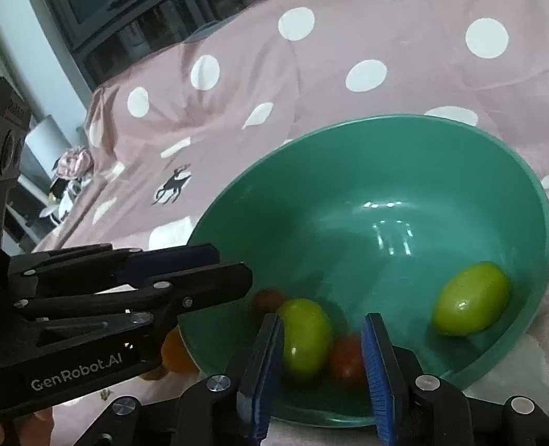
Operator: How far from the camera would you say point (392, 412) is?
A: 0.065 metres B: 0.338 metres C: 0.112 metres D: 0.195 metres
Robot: A: 0.065 metres
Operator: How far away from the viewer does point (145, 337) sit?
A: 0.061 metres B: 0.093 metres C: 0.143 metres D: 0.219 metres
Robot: B: 0.093 metres
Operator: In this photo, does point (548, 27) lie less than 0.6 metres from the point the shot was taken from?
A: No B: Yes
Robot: B: Yes
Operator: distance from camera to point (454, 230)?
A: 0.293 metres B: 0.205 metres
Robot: B: 0.205 metres
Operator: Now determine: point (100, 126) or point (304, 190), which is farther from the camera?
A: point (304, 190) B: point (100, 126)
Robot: B: point (100, 126)
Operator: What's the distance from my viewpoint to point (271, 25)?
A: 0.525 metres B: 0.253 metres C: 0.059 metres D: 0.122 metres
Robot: A: 0.525 metres
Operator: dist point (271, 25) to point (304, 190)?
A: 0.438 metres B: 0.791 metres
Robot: A: 0.438 metres
